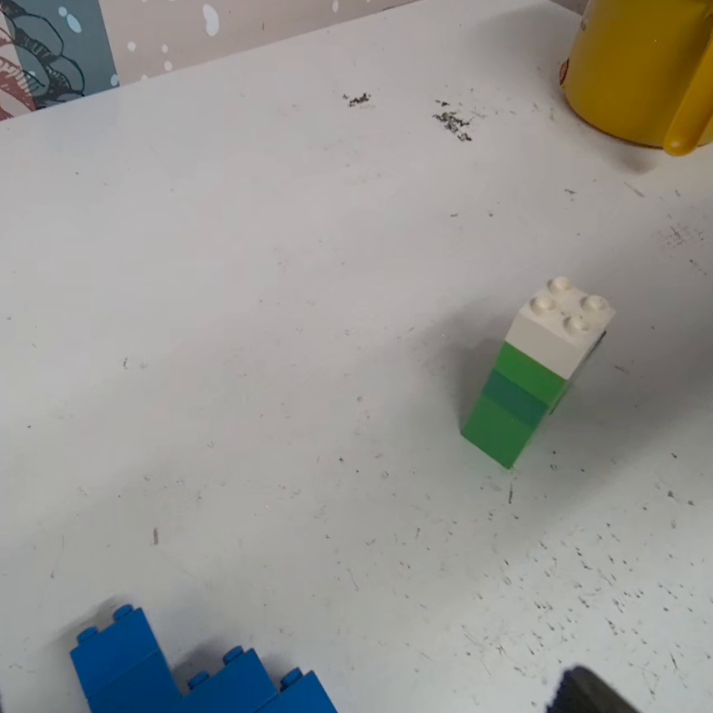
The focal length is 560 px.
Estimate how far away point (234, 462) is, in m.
0.31
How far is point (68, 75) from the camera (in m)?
0.55
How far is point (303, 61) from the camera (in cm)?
58.9
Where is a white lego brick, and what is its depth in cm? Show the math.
Pixel: (557, 328)
Endpoints: (536, 360), (582, 290)
Apparent size = √((582 - 536)² + (360 - 290)²) = 84 px
True size ≈ 3.6 cm
Depth = focal length · true size / apparent size = 560 · 3.6 / 84 = 24.0 cm
